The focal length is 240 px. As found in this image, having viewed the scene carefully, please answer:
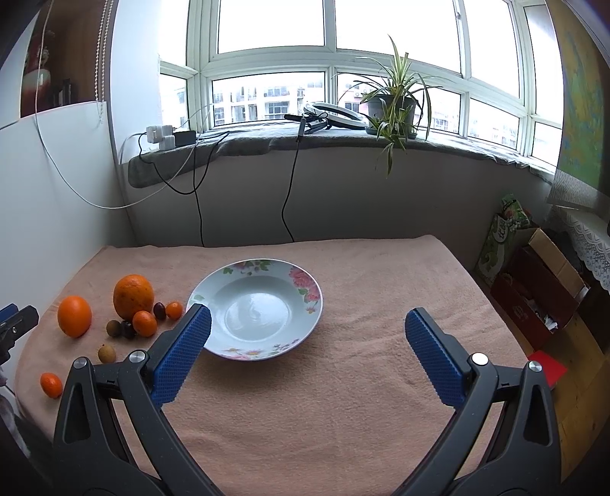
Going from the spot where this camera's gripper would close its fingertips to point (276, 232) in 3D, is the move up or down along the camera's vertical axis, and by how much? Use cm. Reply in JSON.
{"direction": "up", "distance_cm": 5.9}

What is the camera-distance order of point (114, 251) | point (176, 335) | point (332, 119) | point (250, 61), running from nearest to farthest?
point (176, 335), point (114, 251), point (332, 119), point (250, 61)

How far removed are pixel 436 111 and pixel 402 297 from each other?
140.4cm

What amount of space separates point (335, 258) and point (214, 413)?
1.010 ft

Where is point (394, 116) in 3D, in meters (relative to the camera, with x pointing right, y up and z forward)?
(0.172, 0.245, 0.393)

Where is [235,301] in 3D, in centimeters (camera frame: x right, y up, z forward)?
(-10.1, -8.7, 31.7)

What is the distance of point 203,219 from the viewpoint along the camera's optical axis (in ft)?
1.847

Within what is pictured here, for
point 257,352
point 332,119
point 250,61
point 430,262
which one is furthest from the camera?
point 250,61

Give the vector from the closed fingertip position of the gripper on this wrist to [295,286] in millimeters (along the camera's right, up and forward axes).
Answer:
(-16, -27, 195)

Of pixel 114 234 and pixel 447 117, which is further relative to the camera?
pixel 447 117

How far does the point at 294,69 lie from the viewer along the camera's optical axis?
99.4cm

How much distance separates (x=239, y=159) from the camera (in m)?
0.503

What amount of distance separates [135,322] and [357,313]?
305 millimetres

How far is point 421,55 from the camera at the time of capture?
0.960 metres

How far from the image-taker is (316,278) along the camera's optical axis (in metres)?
0.367

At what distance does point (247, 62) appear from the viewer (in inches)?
36.68

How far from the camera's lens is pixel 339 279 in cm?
36.2

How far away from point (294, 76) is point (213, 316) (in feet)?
4.103

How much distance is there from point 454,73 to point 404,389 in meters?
1.683

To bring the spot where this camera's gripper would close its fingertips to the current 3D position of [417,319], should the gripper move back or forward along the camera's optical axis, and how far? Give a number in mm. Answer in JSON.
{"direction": "back", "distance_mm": 37}

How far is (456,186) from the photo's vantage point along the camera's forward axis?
0.559 metres

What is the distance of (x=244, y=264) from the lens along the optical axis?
0.353m

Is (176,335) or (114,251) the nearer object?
(176,335)

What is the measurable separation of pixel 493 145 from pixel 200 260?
1851mm

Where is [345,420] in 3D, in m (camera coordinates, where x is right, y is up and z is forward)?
(0.037, -0.171, 0.173)

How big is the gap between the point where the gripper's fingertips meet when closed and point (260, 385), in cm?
14.9

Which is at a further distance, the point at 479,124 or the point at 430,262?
the point at 479,124
